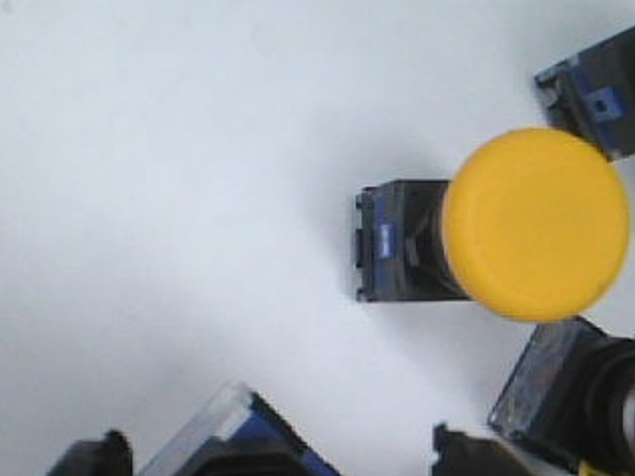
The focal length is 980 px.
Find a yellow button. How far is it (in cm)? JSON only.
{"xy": [537, 203], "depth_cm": 19.0}
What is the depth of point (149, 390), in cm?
25.0
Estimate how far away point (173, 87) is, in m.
0.253
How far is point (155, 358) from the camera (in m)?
0.251
